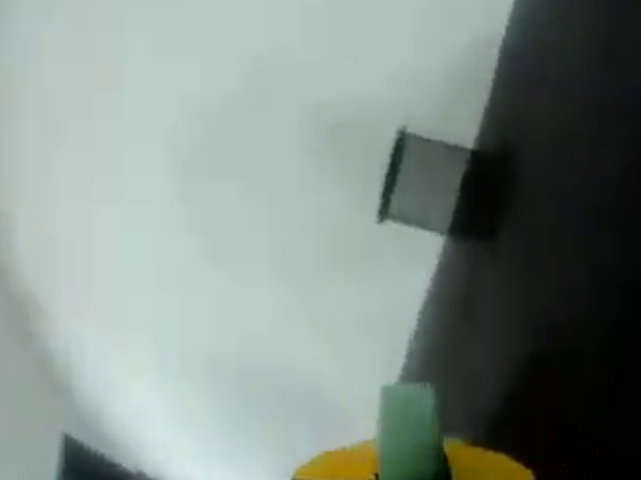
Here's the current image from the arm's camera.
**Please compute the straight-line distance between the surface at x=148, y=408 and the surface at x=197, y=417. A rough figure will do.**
~322 millimeters

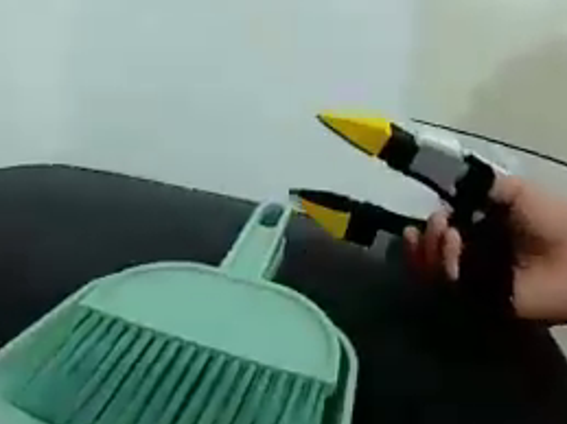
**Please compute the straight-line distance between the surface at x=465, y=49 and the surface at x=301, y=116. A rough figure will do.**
~240 millimeters

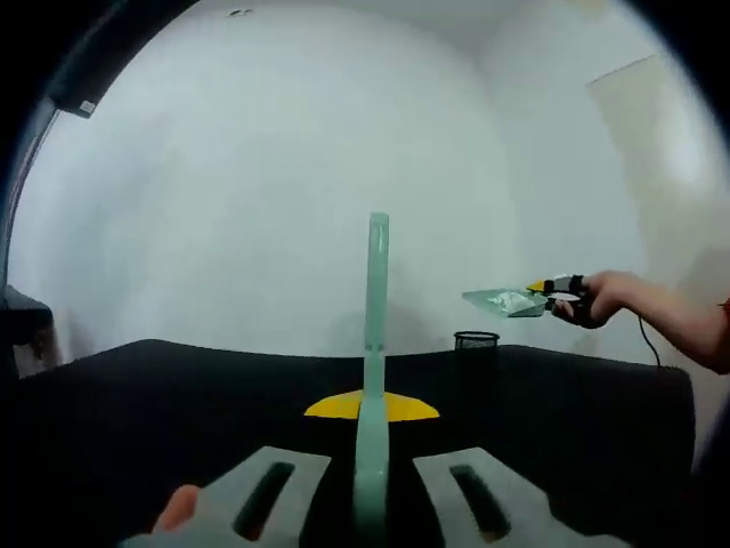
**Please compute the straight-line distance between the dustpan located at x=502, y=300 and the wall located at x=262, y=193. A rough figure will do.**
~595 millimeters

